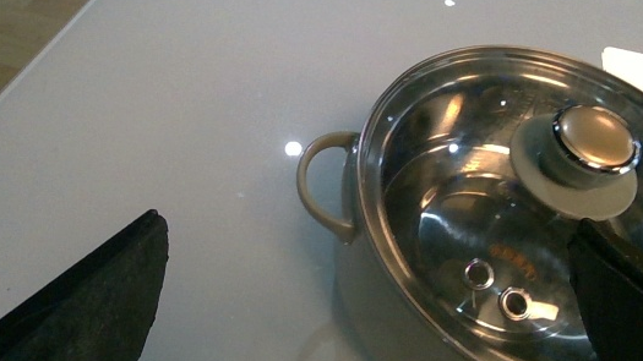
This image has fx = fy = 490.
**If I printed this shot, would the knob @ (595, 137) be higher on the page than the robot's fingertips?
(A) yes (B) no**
A

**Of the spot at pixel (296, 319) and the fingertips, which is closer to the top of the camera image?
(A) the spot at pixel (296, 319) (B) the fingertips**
B

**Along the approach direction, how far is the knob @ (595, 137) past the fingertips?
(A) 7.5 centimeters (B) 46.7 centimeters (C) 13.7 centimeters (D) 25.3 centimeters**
C

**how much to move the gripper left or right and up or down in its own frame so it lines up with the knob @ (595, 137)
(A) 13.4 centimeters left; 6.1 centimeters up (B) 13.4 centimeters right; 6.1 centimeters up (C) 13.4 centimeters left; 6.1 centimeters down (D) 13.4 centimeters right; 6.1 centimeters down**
D

